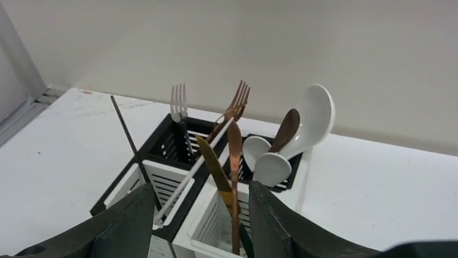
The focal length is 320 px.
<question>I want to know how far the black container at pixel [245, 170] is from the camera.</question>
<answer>Around 44.6 cm</answer>
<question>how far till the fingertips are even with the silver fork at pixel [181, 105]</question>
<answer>Around 26.0 cm</answer>
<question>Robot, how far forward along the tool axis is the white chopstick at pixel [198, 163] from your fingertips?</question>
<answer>Around 14.1 cm</answer>
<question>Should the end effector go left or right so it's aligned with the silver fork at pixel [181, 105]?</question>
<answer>Left</answer>
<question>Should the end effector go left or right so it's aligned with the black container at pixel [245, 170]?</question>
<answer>Right</answer>
